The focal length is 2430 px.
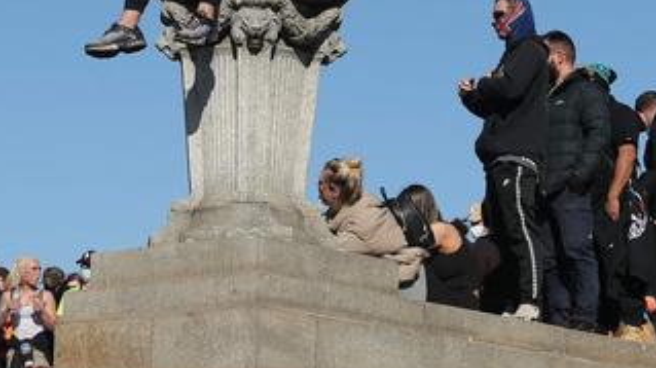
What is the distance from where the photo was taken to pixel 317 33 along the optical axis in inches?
511

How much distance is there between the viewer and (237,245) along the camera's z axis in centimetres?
1224

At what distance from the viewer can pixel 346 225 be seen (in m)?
13.9

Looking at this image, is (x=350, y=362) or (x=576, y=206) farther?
(x=576, y=206)

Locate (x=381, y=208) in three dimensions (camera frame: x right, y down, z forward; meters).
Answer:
(0.31, 0.14, 14.10)

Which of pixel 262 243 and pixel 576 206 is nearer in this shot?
pixel 262 243

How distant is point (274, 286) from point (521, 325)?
6.79 ft

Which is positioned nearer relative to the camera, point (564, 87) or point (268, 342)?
point (268, 342)

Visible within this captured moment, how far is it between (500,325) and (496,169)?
1.44m

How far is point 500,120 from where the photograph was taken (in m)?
14.6

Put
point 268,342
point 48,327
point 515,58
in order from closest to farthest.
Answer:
point 268,342 < point 515,58 < point 48,327

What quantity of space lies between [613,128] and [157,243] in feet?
13.0

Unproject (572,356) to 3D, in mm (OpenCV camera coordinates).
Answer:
(1388, 980, 13880)

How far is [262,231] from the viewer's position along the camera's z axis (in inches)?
496

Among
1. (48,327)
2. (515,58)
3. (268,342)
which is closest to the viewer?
(268,342)

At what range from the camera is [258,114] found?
12849 millimetres

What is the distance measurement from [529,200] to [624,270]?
139cm

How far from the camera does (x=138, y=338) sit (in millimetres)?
12365

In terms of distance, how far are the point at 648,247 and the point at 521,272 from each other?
4.86ft

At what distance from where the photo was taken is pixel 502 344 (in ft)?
44.2

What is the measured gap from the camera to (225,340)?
1192 centimetres

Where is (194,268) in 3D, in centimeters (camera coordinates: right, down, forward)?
(-68, 43, 1243)

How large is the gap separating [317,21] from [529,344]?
7.27 feet
